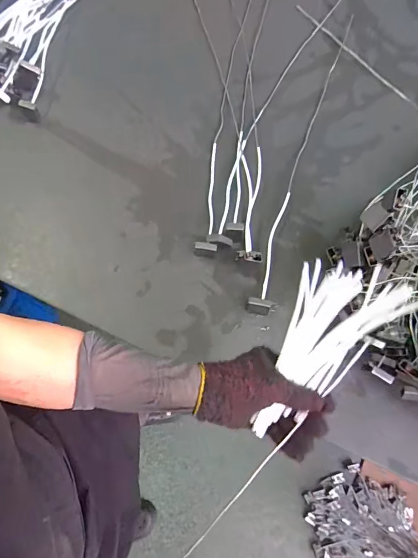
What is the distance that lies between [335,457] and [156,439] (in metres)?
0.562

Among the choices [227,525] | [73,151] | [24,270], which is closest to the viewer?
[24,270]

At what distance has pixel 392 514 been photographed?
1.127 meters

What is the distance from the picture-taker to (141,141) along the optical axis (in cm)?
65.9

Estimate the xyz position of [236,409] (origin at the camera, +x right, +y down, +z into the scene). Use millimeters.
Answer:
(28, 133, 388)

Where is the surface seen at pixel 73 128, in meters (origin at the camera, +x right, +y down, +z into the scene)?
(-0.233, -0.259, 0.667)

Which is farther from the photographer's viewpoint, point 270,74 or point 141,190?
point 270,74

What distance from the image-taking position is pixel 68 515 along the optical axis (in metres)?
0.369

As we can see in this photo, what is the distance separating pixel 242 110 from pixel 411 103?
0.904 ft

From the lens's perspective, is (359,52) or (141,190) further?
(359,52)

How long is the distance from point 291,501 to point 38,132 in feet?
3.934

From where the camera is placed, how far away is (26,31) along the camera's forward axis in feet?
2.402

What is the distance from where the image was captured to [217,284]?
586 millimetres

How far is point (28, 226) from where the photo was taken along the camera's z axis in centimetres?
61.4

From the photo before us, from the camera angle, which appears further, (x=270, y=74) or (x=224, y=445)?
(x=224, y=445)

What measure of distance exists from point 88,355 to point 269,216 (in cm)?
36.8

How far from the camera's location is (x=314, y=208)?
24.34 inches

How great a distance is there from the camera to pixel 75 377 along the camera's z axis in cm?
36.0

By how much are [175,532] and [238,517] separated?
7.88 inches

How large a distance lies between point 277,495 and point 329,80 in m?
1.133

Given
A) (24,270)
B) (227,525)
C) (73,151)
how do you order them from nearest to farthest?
1. (24,270)
2. (73,151)
3. (227,525)

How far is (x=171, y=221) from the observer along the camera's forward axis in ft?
1.990

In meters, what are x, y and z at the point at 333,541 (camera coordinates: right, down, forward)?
(0.363, 0.766, 1.104)
